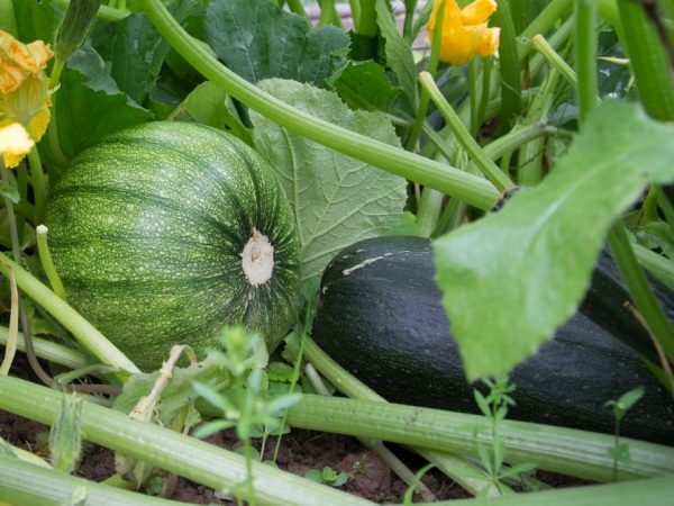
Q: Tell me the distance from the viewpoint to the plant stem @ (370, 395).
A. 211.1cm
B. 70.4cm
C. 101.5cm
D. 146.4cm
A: C. 101.5cm
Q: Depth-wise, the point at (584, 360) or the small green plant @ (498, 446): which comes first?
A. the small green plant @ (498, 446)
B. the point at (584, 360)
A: A. the small green plant @ (498, 446)
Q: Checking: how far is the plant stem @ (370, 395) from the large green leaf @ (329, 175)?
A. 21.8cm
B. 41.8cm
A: A. 21.8cm
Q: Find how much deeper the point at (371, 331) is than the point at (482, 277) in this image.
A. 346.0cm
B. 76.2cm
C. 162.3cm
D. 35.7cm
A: D. 35.7cm
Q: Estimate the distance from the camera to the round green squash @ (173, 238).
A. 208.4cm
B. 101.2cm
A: B. 101.2cm
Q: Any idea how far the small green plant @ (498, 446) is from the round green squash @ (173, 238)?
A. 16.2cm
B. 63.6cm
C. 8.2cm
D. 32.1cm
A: D. 32.1cm
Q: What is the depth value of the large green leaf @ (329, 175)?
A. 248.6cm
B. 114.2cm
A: B. 114.2cm
